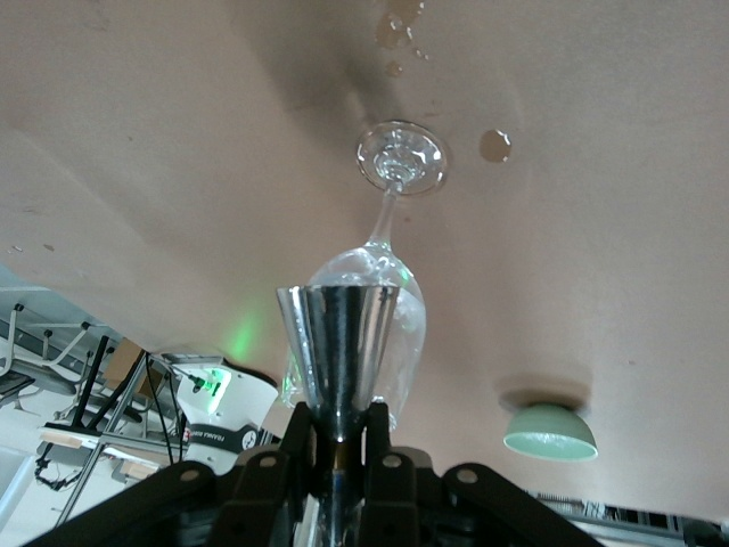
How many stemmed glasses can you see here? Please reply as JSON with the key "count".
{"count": 1}

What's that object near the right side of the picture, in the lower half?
A light green bowl or cup

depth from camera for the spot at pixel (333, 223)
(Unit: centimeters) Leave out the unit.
42.0

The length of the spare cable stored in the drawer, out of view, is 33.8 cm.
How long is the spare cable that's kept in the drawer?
33.8 cm

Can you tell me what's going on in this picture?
The view appears upside down, with a black gripper holding a shiny metal jigger-like cup in front of a clear stemmed glass on a pale surface with a few drops of liquid, while a green bowl or cup and part of a white robot are also visible.

